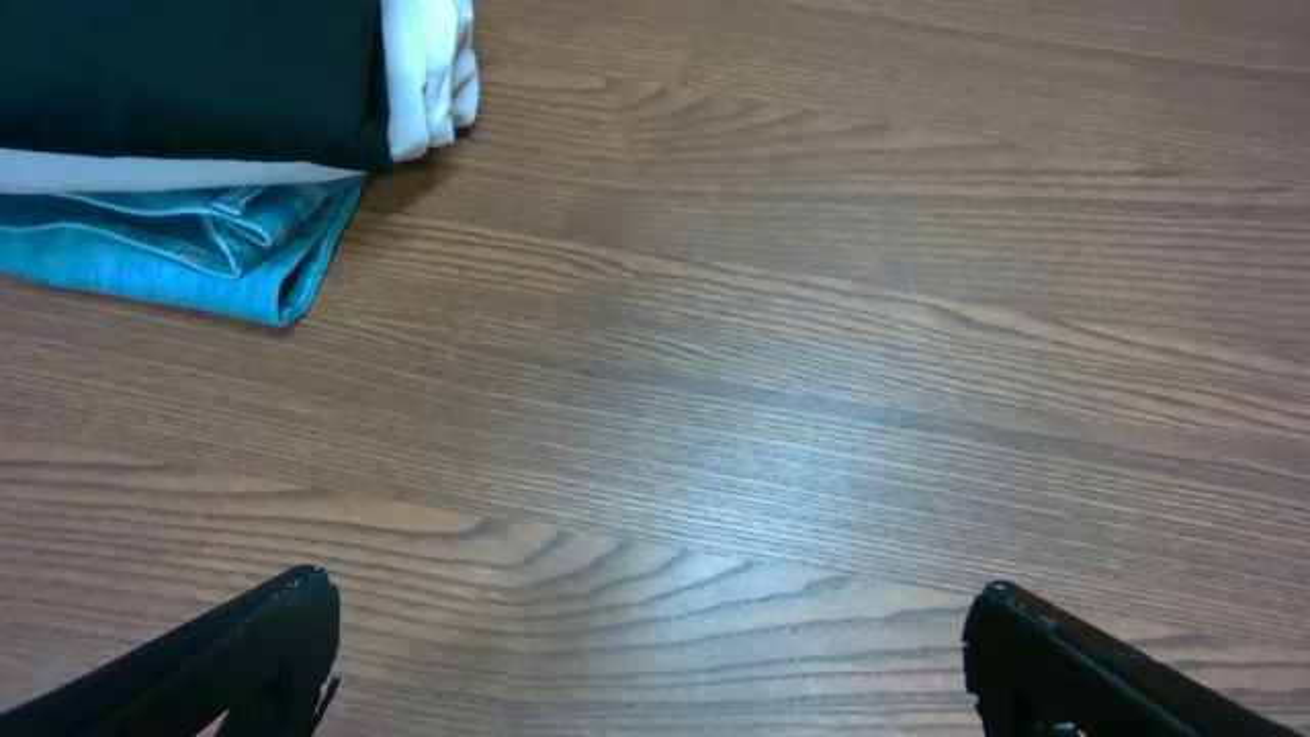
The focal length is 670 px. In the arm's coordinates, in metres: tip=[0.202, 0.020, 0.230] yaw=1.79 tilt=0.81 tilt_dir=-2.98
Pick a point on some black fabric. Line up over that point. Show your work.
Black fabric: at (138, 78)
Where the gripper would land: (624, 609)
Offset right in the image ≈ -0.198 m
Offset up in the image ≈ 0.194 m
Image right, in the arm's axes = (cos(yaw), sin(yaw)) = (cos(1.79), sin(1.79)) = (-0.217, 0.976)
Image up, in the arm's axes = (-sin(yaw), cos(yaw)) = (-0.976, -0.217)
Move = offset right × image right + offset up × image up = -0.198 × (-0.217, 0.976) + 0.194 × (-0.976, -0.217) = (-0.146, -0.235) m
New position = tip + move = (0.202, 0.020) + (-0.146, -0.235) = (0.056, -0.215) m
Length of the move = √((-0.146)² + (-0.235)²) = 0.277 m
Lined up already (within 0.02 m)? 0.277 ≥ 0.02, so no
